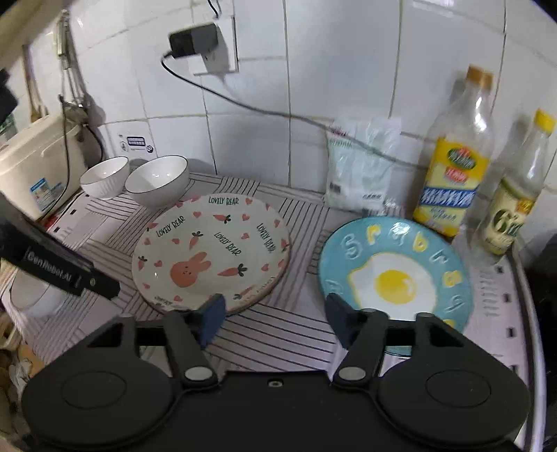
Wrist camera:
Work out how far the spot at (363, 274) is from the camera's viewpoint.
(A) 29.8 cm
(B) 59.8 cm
(A) 29.8 cm
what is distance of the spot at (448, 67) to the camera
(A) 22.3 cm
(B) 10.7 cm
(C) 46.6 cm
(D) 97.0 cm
(A) 22.3 cm
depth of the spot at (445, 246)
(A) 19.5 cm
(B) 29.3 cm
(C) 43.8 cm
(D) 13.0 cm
(B) 29.3 cm
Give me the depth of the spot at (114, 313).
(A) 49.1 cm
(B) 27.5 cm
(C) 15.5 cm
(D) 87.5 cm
(B) 27.5 cm
